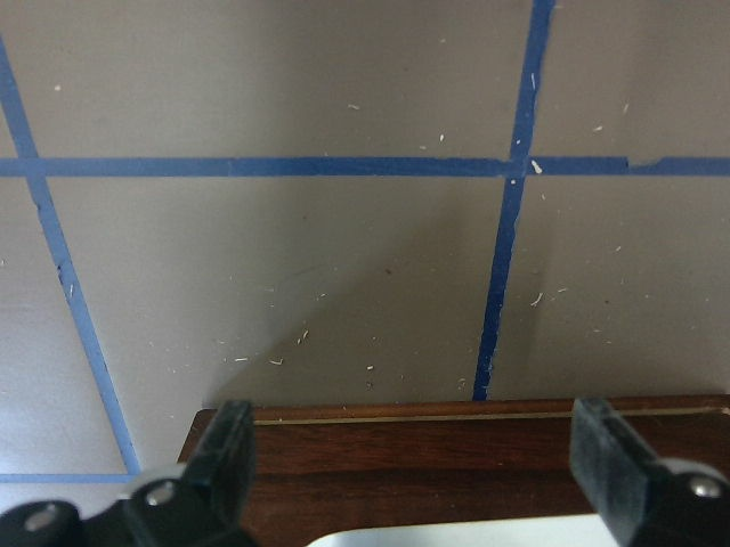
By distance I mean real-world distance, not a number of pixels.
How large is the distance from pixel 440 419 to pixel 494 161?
0.163 meters

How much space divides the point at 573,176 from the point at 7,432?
15.38 inches

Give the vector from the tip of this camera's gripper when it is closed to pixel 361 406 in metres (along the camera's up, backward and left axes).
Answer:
(-0.047, -0.183, 0.020)

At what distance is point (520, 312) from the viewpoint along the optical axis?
12.20 inches

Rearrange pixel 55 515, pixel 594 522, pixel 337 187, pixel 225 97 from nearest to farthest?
1. pixel 55 515
2. pixel 594 522
3. pixel 225 97
4. pixel 337 187

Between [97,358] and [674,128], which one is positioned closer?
[674,128]

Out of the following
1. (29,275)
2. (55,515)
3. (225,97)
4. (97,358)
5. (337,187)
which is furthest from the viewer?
(97,358)

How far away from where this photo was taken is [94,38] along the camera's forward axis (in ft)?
0.758

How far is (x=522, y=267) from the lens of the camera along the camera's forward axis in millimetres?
294

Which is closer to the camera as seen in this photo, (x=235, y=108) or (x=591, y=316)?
(x=235, y=108)

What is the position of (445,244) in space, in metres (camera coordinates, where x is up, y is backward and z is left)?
(0.015, -0.286, -0.038)

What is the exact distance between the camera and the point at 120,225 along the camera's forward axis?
27.8 cm

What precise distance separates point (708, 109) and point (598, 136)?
0.169 feet

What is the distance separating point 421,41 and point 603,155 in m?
0.105

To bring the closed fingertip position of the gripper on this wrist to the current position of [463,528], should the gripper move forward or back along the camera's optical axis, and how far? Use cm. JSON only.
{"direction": "forward", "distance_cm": 4.7}

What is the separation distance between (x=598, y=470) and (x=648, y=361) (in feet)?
0.781

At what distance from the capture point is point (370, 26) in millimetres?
230

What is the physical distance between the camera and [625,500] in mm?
107

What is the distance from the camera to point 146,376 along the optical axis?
33.2cm

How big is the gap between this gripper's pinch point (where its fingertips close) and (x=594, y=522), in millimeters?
104

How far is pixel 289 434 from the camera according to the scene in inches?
12.74

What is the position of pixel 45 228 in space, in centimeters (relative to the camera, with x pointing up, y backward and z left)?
(2.3, -27.8, 17.2)

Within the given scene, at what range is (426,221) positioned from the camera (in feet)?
0.914

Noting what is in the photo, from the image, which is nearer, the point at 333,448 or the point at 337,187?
the point at 337,187

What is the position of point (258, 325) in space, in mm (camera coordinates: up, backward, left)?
(-31, -312, 68)

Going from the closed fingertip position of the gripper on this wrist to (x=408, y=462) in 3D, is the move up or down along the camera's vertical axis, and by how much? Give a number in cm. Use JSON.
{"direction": "down", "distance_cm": 7.0}

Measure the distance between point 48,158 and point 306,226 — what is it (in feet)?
0.422
